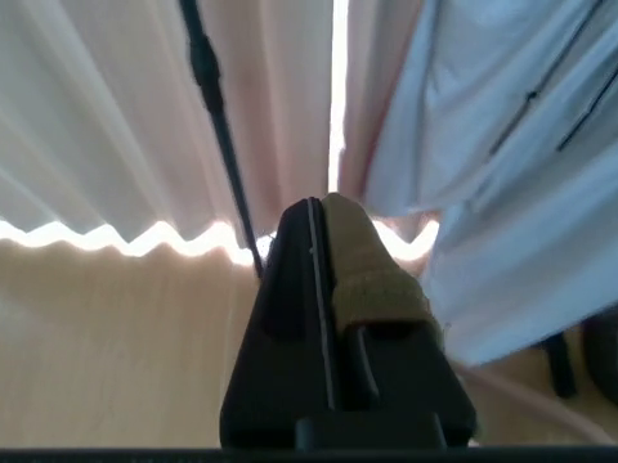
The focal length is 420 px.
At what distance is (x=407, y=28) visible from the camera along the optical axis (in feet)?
1.927

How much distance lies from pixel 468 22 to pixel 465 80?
73 mm

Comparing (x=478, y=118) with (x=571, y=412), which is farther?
(x=571, y=412)

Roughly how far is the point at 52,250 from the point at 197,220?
1.692ft

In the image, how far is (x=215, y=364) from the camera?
3.698 ft

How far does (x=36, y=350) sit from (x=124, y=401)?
1.028 ft

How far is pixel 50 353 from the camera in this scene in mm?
1150

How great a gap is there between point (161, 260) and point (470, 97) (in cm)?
100.9

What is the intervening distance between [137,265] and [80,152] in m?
0.496

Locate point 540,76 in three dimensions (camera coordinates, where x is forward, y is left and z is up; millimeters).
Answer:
(430, -231, 156)

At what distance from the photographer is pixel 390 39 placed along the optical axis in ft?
1.981

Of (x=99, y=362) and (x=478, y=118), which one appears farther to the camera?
(x=99, y=362)

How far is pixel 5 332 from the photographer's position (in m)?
1.179

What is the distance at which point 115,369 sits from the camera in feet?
3.697

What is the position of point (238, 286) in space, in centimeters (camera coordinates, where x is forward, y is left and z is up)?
(122.2, 20.6, -15.9)

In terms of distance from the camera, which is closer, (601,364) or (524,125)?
(524,125)

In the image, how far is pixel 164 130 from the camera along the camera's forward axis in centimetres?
79.9

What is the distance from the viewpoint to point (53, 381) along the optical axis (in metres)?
1.117

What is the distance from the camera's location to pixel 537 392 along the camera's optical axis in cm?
105.2

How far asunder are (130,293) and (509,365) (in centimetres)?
105.6

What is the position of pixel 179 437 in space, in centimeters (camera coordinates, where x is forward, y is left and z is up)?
(104.7, 32.8, -52.3)
